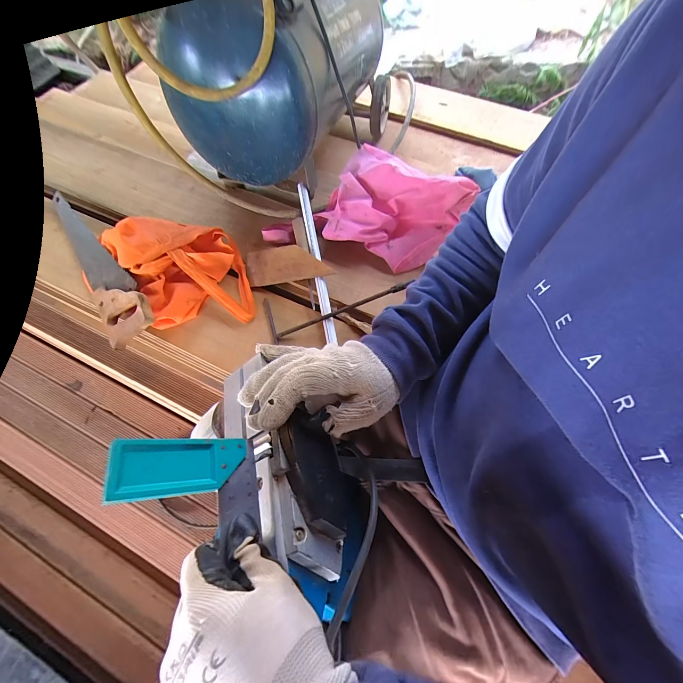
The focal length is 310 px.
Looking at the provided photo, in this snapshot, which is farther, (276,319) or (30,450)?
(30,450)

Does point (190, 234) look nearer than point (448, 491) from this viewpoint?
No

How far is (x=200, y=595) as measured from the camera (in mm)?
179

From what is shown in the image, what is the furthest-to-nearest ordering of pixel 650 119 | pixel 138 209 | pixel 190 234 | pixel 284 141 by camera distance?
pixel 138 209, pixel 190 234, pixel 284 141, pixel 650 119

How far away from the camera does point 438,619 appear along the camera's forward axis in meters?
0.279

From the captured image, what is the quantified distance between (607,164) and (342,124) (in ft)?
2.801

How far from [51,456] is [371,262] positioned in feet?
3.114

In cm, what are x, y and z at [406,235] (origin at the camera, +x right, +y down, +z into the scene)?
(13.5, -22.2, 64.6)

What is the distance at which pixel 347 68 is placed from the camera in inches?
30.08

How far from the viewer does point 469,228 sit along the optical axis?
0.352m

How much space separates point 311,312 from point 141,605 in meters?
0.725

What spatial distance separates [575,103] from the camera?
0.707 feet

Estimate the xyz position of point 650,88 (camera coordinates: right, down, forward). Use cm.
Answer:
(15.8, -13.0, 15.9)

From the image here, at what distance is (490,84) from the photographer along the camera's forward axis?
7.031ft

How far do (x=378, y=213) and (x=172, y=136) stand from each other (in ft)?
2.480

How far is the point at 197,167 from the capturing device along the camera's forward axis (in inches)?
34.57

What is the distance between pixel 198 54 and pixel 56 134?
76.8 centimetres

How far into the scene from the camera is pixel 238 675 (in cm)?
15.4

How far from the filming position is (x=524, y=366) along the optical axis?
0.737 feet

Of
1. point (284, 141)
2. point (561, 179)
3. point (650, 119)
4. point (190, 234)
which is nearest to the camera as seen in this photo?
point (650, 119)

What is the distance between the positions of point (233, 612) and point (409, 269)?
0.591 m

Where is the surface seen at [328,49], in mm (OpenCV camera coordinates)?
(-27, -615, 652)
